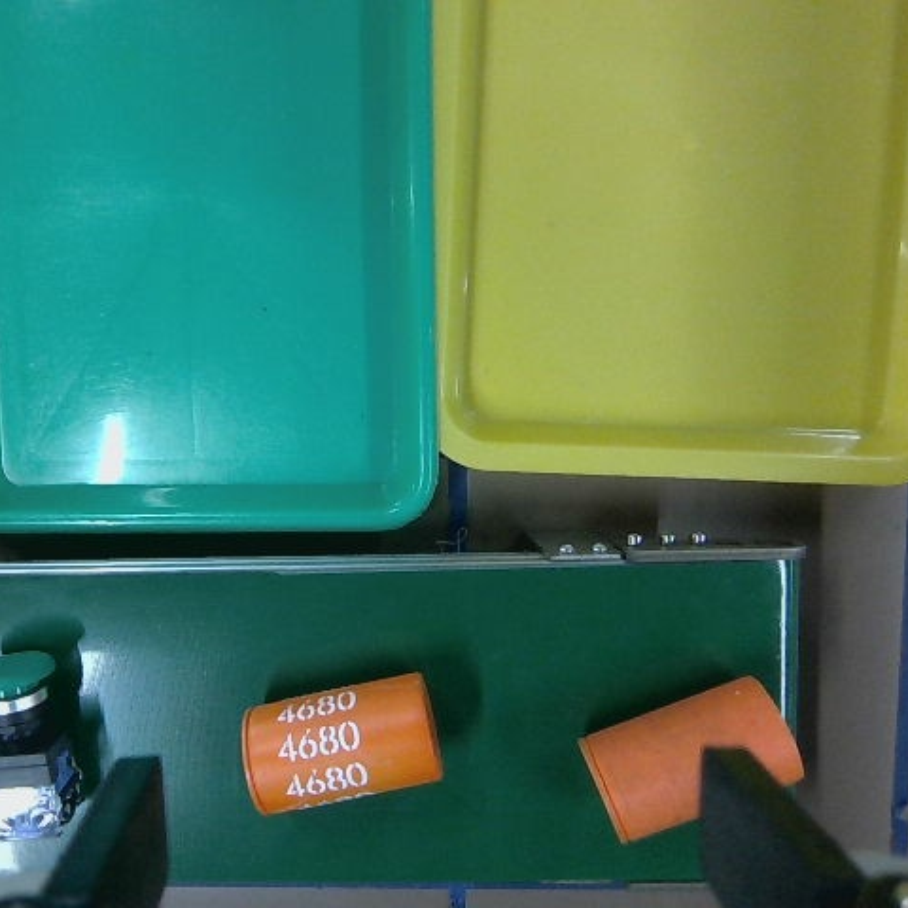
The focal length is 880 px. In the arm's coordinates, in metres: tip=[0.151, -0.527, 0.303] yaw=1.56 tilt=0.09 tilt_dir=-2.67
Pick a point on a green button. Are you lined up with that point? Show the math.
Green button: at (14, 676)
Going straight down, the gripper lands at: (413, 566)
Gap right in the picture ≈ -0.180 m
Gap up in the picture ≈ -0.045 m
Picture right, in the arm's axes = (cos(yaw), sin(yaw)) = (cos(1.56), sin(1.56)) = (0.011, 1.000)
Picture up, in the arm's axes = (-sin(yaw), cos(yaw)) = (-1.000, 0.011)
Move = gap right × picture right + gap up × picture up = -0.180 × (0.011, 1.000) + (-0.045) × (-1.000, 0.011) = (0.043, -0.180) m
New position = tip + move = (0.151, -0.527) + (0.043, -0.180) = (0.194, -0.707) m
Length of the move = √(0.043² + (-0.180)²) = 0.185 m
Lined up (within 0.02 m)? 0.185 ≥ 0.02, so no
